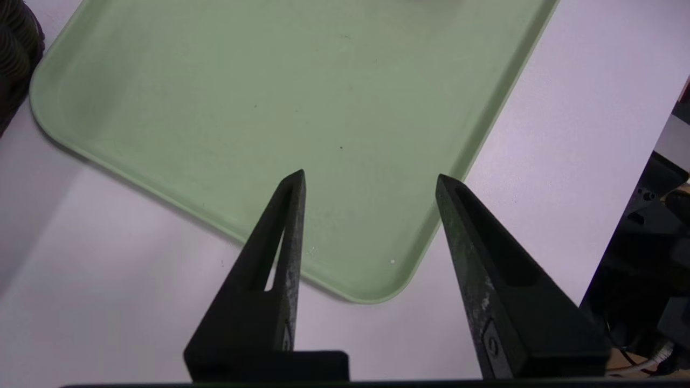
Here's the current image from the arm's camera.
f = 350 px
Input: Which one is deeper in the image, pixel [641, 359] or pixel [64, 21]? Tell me briefly.
Output: It's pixel [641, 359].
Input: What's the length of the vector from the bare tray at pixel [269, 97] to pixel [45, 25]? Tell me briefly.
Output: Best guess: 147 millimeters.
Input: Please tell me the depth of pixel [521, 196] as seen from the camera. Tell me briefly.
Output: Close to 268 millimeters.
Input: what depth is the bare tray at pixel [269, 97] at
Tell me briefly.
Output: 238 millimeters from the camera.
Input: Pixel [381, 275] — depth? Tell me briefly.
Output: Its depth is about 249 millimeters.
Input: What is the direct line distance between pixel [641, 359] and pixel [64, 21]? Tell me briefly.
Output: They're about 635 millimeters apart.
Input: Estimate depth: pixel [45, 25]. Tell me briefly.
Output: Close to 220 millimeters.
